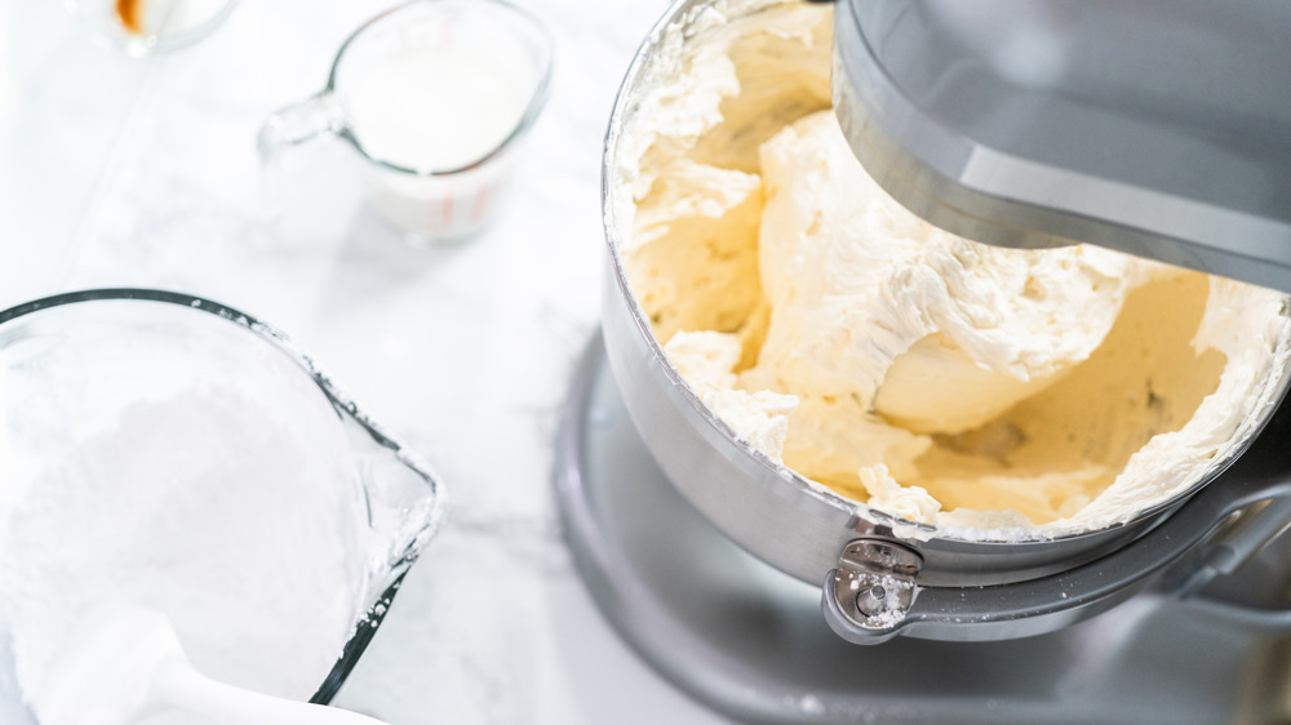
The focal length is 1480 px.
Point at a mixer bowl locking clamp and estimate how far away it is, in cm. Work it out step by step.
Position in the image: (870, 588)
Edge pixels: (841, 635), (900, 545)
Span in the image = sqrt((900 - 841)^2 + (635 - 545)^2) = 108 px
Real span ≈ 4.2 cm
Distance from the camera = focal length * real span / span in the image = 1480 * 4.2 / 108 = 57.6 cm
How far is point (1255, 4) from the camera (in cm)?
46.9
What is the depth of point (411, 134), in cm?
79.6
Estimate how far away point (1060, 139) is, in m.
0.477
